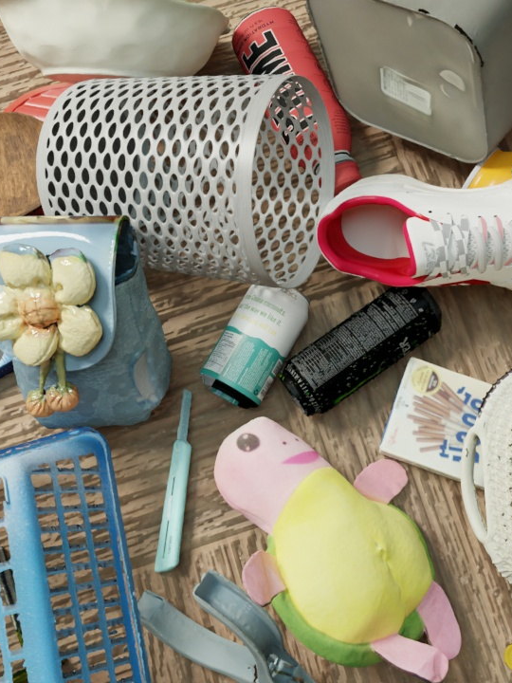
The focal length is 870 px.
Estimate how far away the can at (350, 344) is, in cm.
70.6
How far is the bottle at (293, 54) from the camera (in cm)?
75.9
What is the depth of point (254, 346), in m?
0.679
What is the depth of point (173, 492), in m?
0.692
